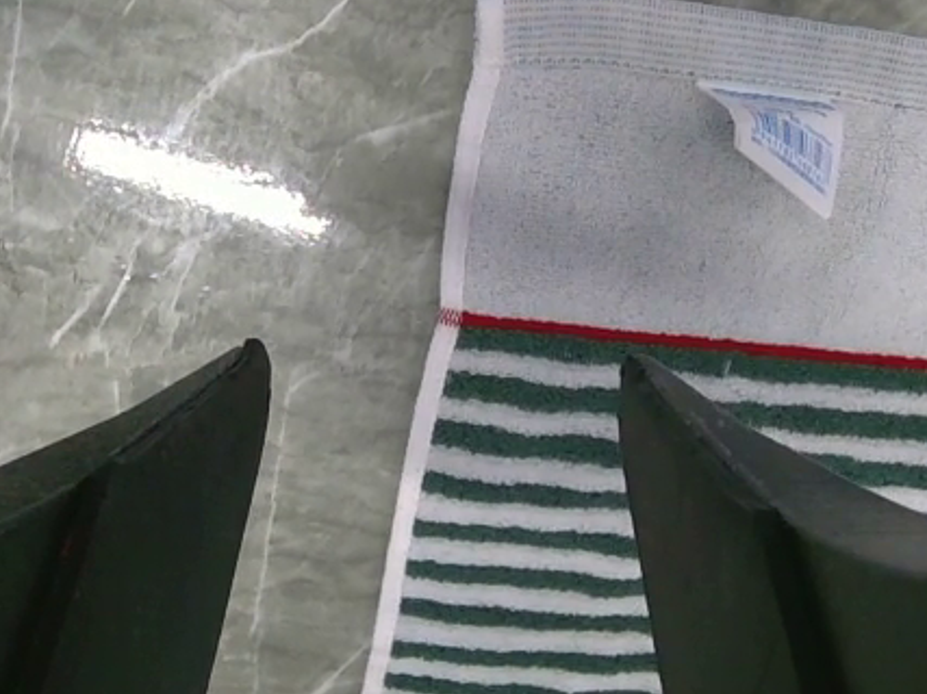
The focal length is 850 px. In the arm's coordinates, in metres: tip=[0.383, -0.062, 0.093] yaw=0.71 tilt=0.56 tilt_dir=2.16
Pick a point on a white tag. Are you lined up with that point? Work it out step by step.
White tag: pixel (786, 139)
Where the gripper would land: (432, 239)
Gap right in the image ~ 0.093 m
Gap up in the image ~ 0.027 m
Image right, in the arm's axes = (cos(yaw), sin(yaw)) = (cos(0.71), sin(0.71)) = (0.758, 0.652)
Image up, in the arm's axes = (-sin(yaw), cos(yaw)) = (-0.652, 0.758)
Move = gap right * image right + gap up * image up = 0.093 * (0.758, 0.652) + 0.027 * (-0.652, 0.758) = (0.053, 0.081) m
Goal = tip + move = (0.383, -0.062) + (0.053, 0.081) = (0.436, 0.019) m
Distance to move = sqrt(0.053**2 + 0.081**2) = 0.097 m
Lined up (within 0.02 m)? 0.097 >= 0.02, so no
